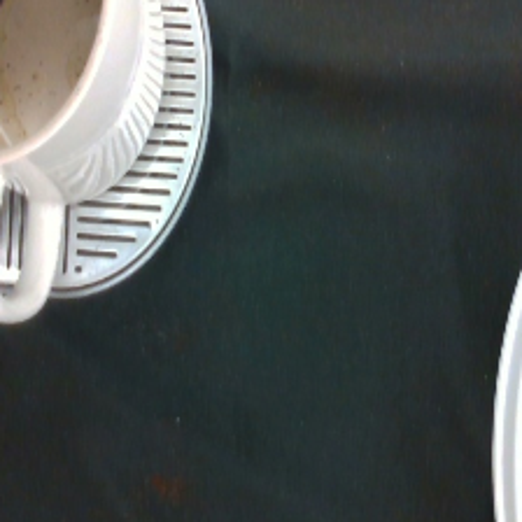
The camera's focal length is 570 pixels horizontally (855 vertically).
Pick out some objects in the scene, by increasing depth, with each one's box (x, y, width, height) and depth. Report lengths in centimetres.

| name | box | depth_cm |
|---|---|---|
| white ceramic mug | [0, 0, 165, 324] | 20.5 |
| round metal drip tray | [0, 0, 212, 298] | 29.3 |

